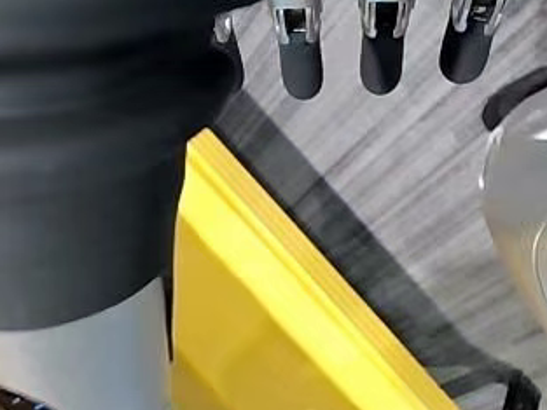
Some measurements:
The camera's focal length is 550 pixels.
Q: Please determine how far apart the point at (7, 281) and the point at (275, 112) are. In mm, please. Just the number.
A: 707
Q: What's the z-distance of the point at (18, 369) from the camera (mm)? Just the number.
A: 74
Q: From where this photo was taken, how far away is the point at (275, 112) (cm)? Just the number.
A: 75.9
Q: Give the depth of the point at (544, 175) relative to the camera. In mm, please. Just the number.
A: 251
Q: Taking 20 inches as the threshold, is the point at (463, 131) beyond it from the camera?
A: yes
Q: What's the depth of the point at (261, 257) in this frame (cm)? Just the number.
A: 63.0
